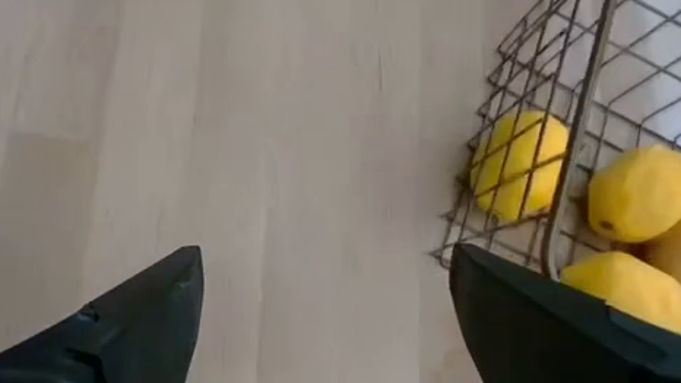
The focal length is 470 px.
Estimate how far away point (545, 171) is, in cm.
25.9
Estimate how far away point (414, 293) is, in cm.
27.8
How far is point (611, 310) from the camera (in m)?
0.072
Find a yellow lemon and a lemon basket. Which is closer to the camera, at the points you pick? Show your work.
Yellow lemon: pixel (645, 189), depth ≈ 27.6 cm
Lemon basket: pixel (618, 72), depth ≈ 34.5 cm
Depths: 27.6 < 34.5
Closer to the camera: yellow lemon
